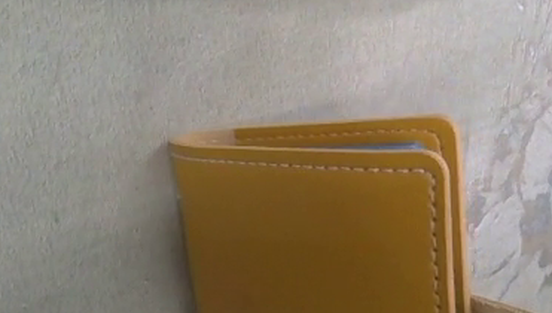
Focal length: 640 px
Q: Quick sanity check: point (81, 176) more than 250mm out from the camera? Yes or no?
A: No.
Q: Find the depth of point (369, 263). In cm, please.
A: 13.3cm.
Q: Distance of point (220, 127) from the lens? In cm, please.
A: 17.8cm.
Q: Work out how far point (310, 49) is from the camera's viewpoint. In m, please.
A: 0.193m.
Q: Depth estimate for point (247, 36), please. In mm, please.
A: 181mm.
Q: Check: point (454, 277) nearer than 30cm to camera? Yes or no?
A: Yes.
